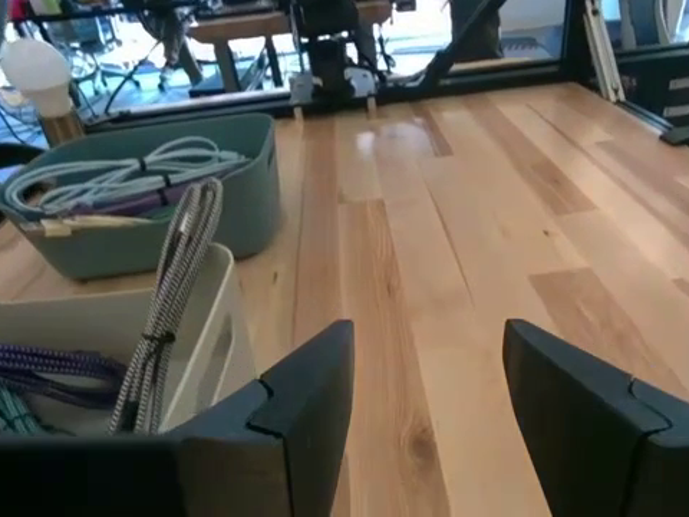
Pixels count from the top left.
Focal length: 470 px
1. Distance from camera: which is greater, the surface at [429, 194] or the grey bin @ [106, 319]?
the surface at [429, 194]
2. What's the range from the camera to the surface at [131, 333]? Give it in inches. No need to be exact.
about 11 inches
3. In this picture, how far from the camera is the surface at [0, 171]? Give it in inches. No need to be exact.
about 24 inches
4. please estimate depth for the surface at [671, 137]
Give it in inches. No need to be exact.
about 18 inches
5. Say the depth of the surface at [521, 289]. Give it in inches. No need to be exact.
about 12 inches
6. distance from camera to the surface at [464, 448]? Give it in inches. No need to be exact.
about 9 inches
7. What's the distance from my viewpoint to the surface at [114, 138]? Give it in inches. No need to be exact.
about 18 inches
